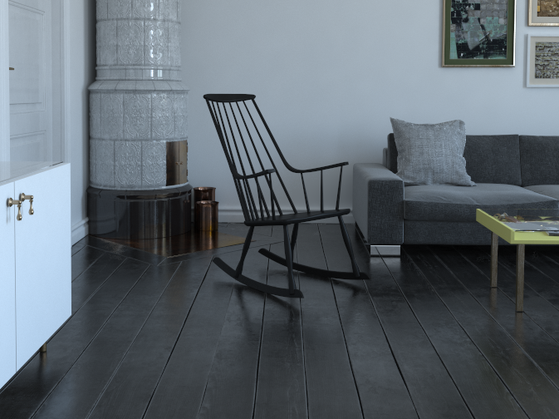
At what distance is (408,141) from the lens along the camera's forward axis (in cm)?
502

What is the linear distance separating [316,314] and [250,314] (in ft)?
0.99

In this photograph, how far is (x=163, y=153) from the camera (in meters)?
5.06

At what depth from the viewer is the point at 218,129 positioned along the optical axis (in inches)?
157

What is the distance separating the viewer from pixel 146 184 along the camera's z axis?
16.5 feet

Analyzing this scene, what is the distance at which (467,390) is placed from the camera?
2.59m

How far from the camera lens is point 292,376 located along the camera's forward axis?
2.71 m

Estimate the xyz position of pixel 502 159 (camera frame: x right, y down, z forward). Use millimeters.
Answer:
(1594, -362, 5227)

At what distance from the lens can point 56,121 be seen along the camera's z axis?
179 inches

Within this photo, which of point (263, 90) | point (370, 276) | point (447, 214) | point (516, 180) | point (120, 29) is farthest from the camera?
point (263, 90)

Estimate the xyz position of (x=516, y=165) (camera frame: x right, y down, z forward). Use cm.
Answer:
(170, -32, 524)

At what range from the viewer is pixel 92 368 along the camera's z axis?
109 inches

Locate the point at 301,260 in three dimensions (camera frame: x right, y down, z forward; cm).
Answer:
(14, 30, 448)

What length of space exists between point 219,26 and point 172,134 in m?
1.01

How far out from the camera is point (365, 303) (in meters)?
3.61

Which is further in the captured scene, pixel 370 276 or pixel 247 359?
pixel 370 276

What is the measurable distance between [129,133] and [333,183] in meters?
1.65

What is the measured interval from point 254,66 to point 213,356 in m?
3.13

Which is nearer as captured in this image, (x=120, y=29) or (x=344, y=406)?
(x=344, y=406)

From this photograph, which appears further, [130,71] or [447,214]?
[130,71]

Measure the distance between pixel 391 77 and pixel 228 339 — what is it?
310cm

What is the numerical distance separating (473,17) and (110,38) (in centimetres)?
272

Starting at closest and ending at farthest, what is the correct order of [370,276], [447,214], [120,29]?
[370,276] → [447,214] → [120,29]
